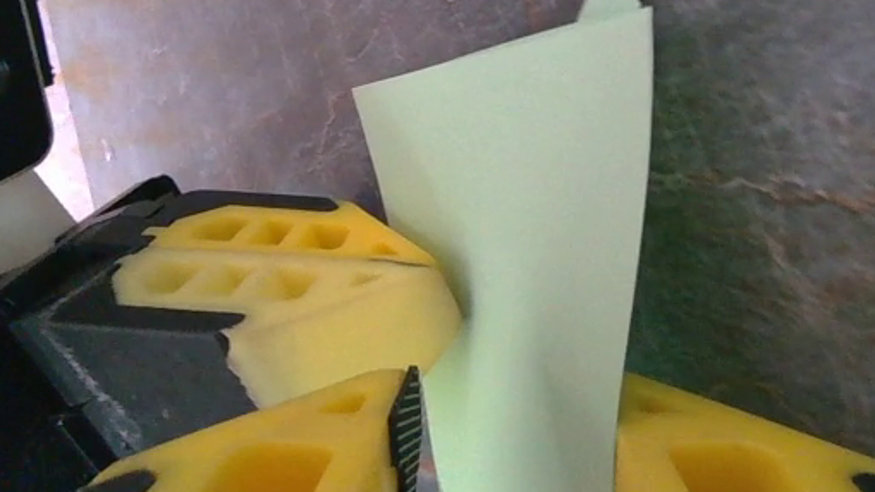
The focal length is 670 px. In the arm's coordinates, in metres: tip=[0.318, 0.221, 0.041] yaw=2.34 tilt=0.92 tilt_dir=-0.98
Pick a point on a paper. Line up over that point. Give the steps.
Paper: at (509, 148)
Where the gripper would land: (571, 364)
Error right in the image ≈ -0.019 m
Error up in the image ≈ 0.028 m
Image right, in the arm's axes = (cos(yaw), sin(yaw)) = (cos(2.34), sin(2.34)) = (-0.696, 0.718)
Image up, in the arm's axes = (-sin(yaw), cos(yaw)) = (-0.718, -0.696)
Move = error right × image right + error up × image up = -0.019 × (-0.696, 0.718) + 0.028 × (-0.718, -0.696) = (-0.007, -0.033) m
Goal = tip + move = (0.318, 0.221) + (-0.007, -0.033) = (0.311, 0.188) m
Length of the move = √((-0.007)² + (-0.033)²) = 0.034 m
Lined up already (within 0.02 m)? 0.034 ≥ 0.02, so no
